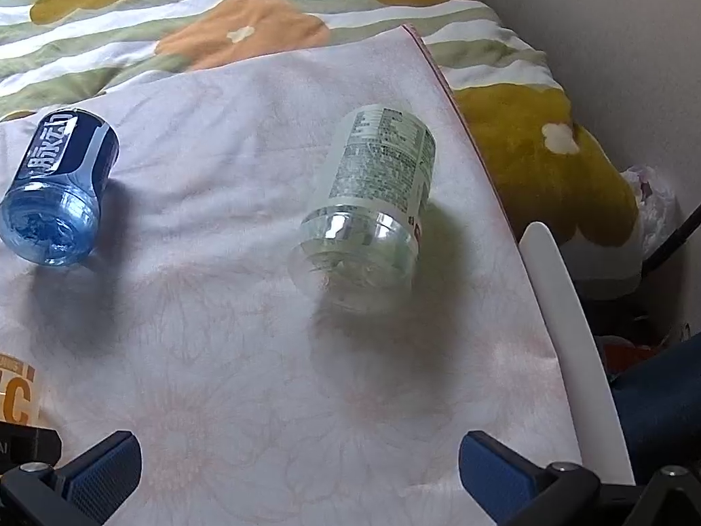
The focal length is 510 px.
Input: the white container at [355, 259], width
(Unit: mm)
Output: 54 mm
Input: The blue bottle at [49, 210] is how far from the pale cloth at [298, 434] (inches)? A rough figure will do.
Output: 7 in
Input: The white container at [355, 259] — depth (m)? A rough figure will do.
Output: 0.24 m
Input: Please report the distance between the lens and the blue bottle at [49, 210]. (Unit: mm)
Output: 255 mm
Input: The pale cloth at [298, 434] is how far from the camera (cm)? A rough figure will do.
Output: 24 cm
